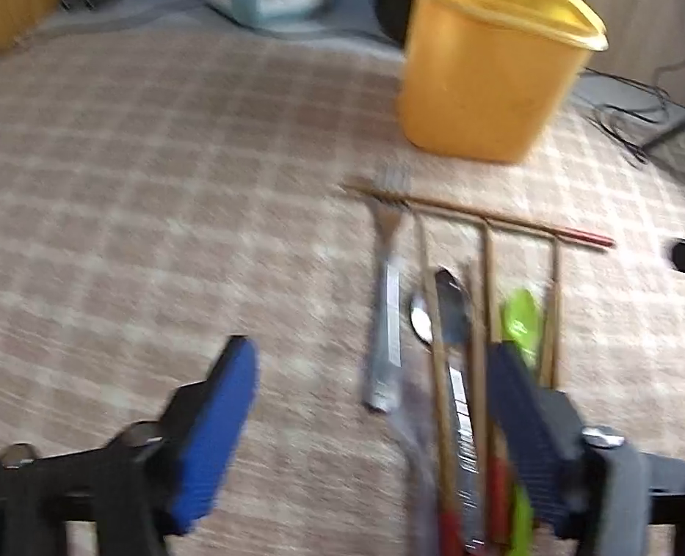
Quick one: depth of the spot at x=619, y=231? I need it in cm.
43.1
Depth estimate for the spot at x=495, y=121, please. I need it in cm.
41.0
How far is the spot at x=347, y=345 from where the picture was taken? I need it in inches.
12.8
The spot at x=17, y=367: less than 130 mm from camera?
No.
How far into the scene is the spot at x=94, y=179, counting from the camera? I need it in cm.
35.6
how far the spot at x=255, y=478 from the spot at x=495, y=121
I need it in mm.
377
